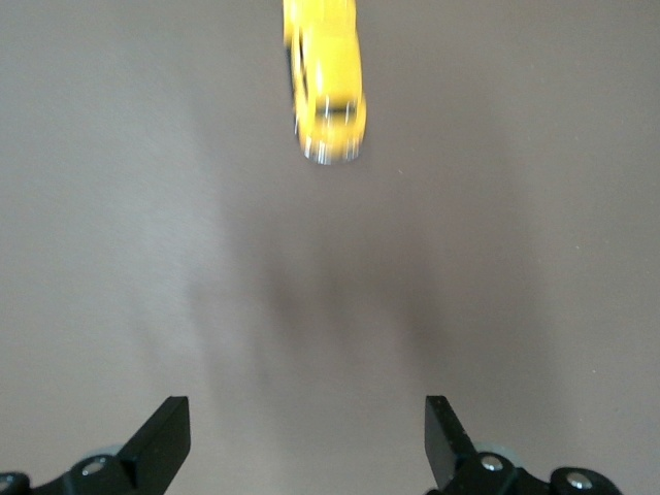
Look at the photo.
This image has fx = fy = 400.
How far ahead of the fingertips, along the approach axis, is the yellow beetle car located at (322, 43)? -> 8.8 centimetres.
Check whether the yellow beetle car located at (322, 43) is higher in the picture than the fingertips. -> Yes.
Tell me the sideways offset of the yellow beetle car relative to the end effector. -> Right: 0.4 centimetres.
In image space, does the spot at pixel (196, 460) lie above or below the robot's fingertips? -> Below.
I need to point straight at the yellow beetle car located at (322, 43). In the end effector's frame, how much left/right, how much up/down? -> Right: 0.4 centimetres and up: 17.9 centimetres.
